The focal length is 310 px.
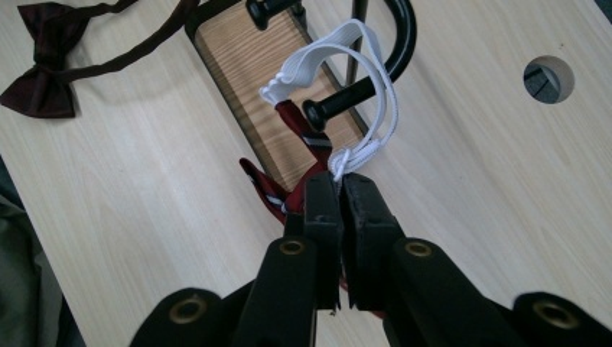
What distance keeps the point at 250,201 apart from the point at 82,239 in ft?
0.552

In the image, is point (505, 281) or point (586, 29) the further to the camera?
point (586, 29)

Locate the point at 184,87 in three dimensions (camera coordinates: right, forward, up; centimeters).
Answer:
(-12.3, 31.8, 8.7)

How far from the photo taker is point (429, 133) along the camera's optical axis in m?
0.310

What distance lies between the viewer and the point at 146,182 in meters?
0.309

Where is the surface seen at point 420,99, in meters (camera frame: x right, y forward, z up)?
(0.115, 0.313, 0.074)

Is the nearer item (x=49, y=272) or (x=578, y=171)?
(x=578, y=171)

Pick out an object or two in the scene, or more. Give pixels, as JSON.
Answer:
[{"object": "red striped bow tie", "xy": [279, 195]}]

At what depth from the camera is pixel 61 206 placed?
1.012 feet

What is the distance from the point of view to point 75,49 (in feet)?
1.065

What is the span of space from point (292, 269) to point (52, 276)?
43.2cm

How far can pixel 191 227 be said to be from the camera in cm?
30.4

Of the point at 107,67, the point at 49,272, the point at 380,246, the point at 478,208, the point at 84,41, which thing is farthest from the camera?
the point at 49,272

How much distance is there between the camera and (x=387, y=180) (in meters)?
0.306

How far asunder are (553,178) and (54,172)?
49.4 cm

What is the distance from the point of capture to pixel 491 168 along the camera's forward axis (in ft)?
1.002

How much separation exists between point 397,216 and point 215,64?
0.762 ft

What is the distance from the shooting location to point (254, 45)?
31.1 centimetres
